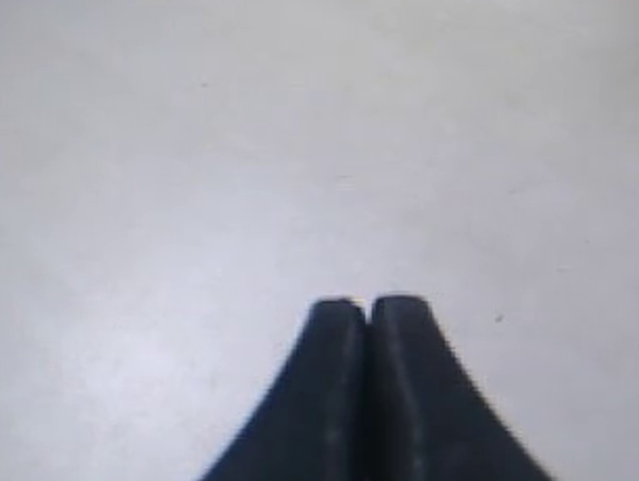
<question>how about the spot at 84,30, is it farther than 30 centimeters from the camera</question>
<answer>Yes</answer>
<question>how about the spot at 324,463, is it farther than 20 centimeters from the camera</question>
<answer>No</answer>
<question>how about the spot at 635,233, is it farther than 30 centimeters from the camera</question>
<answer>Yes</answer>
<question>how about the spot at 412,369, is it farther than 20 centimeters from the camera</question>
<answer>No</answer>
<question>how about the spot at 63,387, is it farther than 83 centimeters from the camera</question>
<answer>No</answer>
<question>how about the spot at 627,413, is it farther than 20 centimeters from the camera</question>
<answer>Yes</answer>
